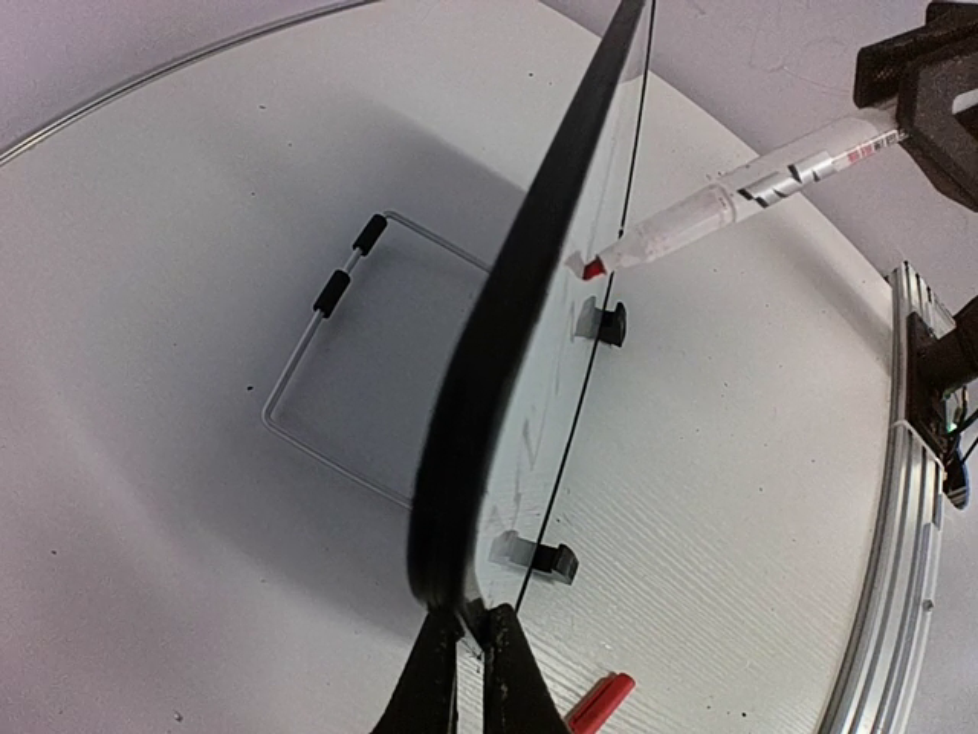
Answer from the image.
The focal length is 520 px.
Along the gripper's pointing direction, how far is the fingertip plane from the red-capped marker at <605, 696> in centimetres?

6.2 centimetres in the pointing direction.

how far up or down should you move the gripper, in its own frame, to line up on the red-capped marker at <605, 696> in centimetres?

Go 16.1 centimetres down.

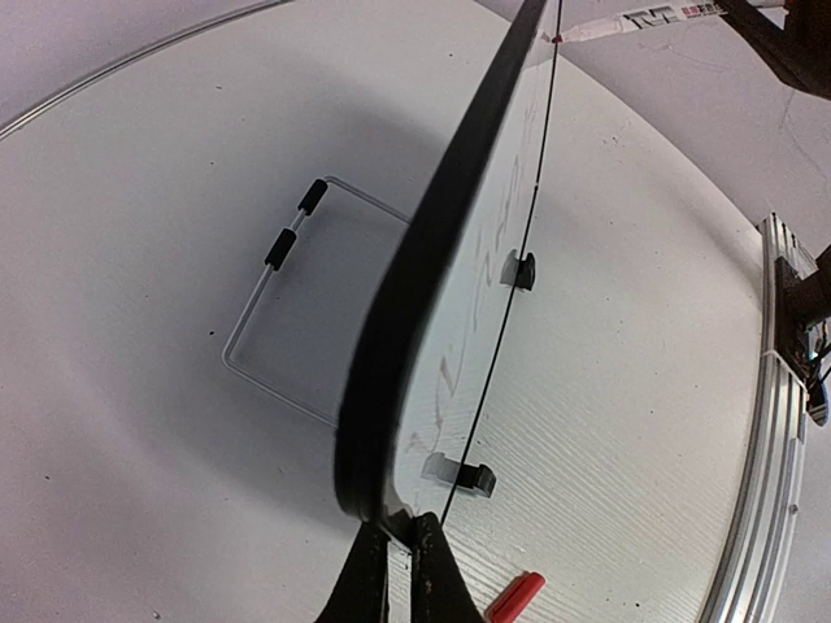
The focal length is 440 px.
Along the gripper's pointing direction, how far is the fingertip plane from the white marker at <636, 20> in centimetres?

13.0 centimetres in the pointing direction.

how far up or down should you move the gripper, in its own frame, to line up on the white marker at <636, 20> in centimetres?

Go 13.7 centimetres up.

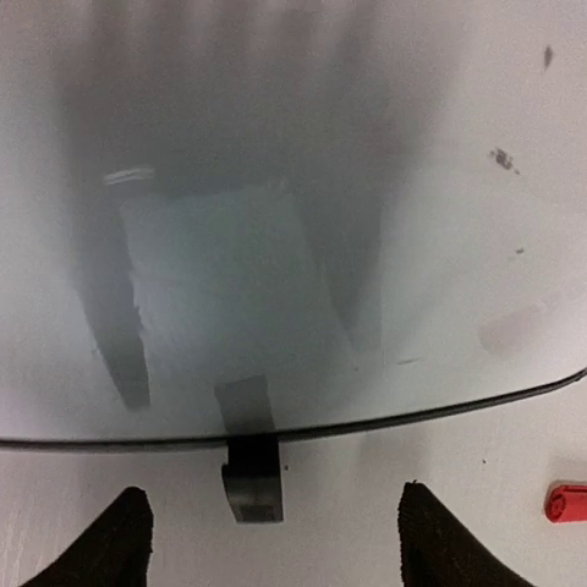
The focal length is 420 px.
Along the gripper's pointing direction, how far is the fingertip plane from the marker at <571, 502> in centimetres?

0.9 centimetres in the pointing direction.

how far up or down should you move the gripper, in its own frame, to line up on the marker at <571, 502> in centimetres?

Go 3.4 centimetres down.

